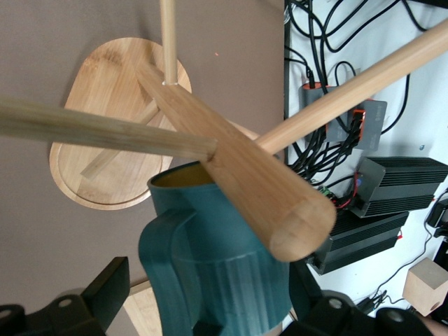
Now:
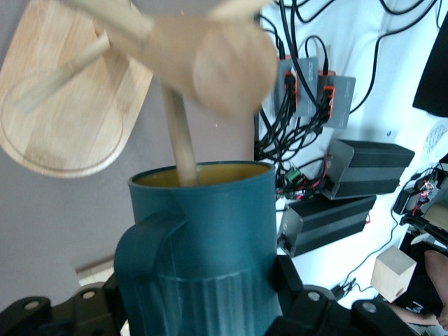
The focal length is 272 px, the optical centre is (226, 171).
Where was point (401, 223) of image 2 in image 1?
[435, 235]
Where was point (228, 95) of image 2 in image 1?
[295, 247]
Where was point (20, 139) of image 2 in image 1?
[74, 179]
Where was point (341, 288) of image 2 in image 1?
[371, 300]
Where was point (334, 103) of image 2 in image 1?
[364, 125]
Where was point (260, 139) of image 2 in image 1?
[290, 164]
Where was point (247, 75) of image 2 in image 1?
[311, 231]
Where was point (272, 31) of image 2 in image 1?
[302, 62]
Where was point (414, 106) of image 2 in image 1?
out of view
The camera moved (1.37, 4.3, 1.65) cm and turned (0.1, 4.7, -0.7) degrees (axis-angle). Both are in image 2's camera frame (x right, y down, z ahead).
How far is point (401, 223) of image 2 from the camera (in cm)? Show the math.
Same point in image 1: (435, 235)
Lens distortion: small
Without the rotation = (435, 235) rotated by (-0.1, -4.7, 0.7) degrees = (401, 234)
Shift in y = 234 - 223 = 11 px
Pixels from centre = 234 - 171 = 63 px
Depth = (focal length · move down - pixels from centre · move ahead) / shift = (272 · 4.3 - 63 · 1.65) / 11 = (1169.6 - 103.95) / 11 = 1065.65 / 11 = 96.9 cm
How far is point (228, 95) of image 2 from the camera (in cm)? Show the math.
Same point in image 1: (295, 247)
Lens distortion: small
Without the rotation = (295, 247) rotated by (-0.1, -4.7, 0.7) degrees = (271, 247)
Shift in y = 247 - 95 = 152 px
Pixels from centre = 247 - 171 = 76 px
Depth = (focal length · move down - pixels from centre · move ahead) / shift = (272 · 4.3 - 76 · 1.65) / 152 = (1169.6 - 125.4) / 152 = 1044.2 / 152 = 6.9 cm
